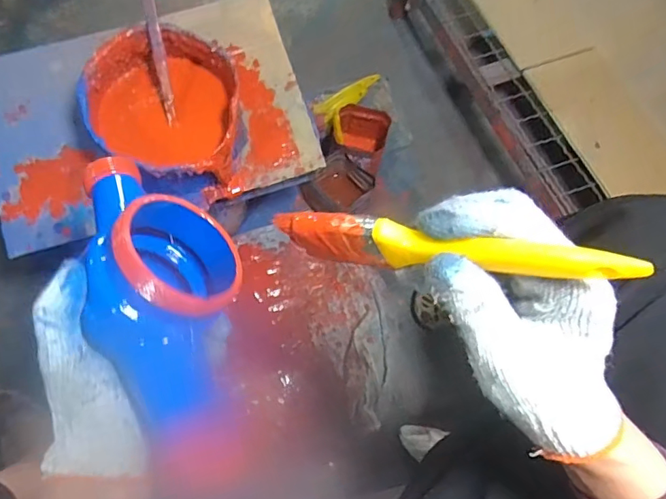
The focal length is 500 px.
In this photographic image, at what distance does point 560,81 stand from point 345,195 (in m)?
0.42

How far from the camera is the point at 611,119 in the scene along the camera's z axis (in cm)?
82.0

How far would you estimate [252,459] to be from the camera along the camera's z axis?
696mm

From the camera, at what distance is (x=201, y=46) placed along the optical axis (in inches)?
20.54

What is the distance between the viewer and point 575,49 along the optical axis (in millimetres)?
864

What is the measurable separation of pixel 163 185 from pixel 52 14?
663 millimetres

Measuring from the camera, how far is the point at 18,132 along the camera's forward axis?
554 mm

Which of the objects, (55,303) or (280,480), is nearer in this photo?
(55,303)

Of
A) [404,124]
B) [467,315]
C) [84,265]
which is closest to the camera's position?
[467,315]

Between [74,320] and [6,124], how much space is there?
412mm

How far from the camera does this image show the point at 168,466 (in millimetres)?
668

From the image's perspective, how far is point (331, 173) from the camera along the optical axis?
31.93 inches

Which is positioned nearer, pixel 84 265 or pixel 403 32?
pixel 84 265

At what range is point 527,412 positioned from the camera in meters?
0.25

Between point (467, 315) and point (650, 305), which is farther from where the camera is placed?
point (650, 305)

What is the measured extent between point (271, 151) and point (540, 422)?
0.43 metres

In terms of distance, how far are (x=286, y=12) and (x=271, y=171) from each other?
0.54 m

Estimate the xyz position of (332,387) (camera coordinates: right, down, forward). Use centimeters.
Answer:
(-0.2, 19.8, 71.3)

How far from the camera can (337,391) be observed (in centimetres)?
71.1

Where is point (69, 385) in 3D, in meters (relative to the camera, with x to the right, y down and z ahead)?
(-0.149, 0.077, 0.270)

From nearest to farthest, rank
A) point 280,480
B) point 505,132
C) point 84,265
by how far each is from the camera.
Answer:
point 84,265, point 280,480, point 505,132

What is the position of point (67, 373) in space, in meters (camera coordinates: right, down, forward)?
(-0.150, 0.070, 0.270)

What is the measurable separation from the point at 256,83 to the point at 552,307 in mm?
480
